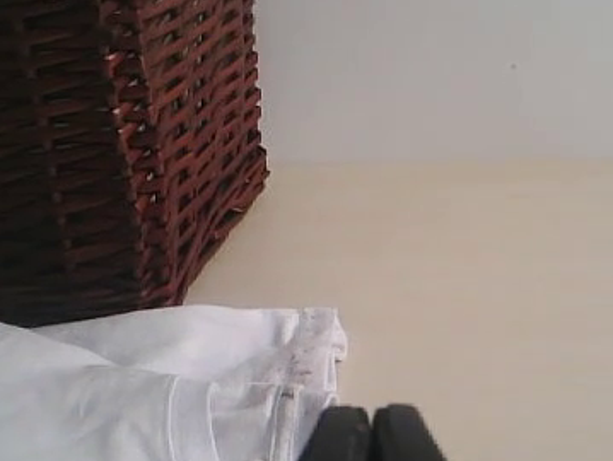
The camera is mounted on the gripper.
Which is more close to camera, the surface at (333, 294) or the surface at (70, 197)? It looks like the surface at (70, 197) is nearer.
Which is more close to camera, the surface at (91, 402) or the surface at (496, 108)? It looks like the surface at (91, 402) is nearer.
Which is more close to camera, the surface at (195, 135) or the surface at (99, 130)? It looks like the surface at (99, 130) is nearer.
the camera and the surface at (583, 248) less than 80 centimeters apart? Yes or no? Yes.
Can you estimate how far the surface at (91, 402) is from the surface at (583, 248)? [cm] approx 33.1 centimeters
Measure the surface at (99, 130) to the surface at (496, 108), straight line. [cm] Somewhere around 35.8 centimeters.
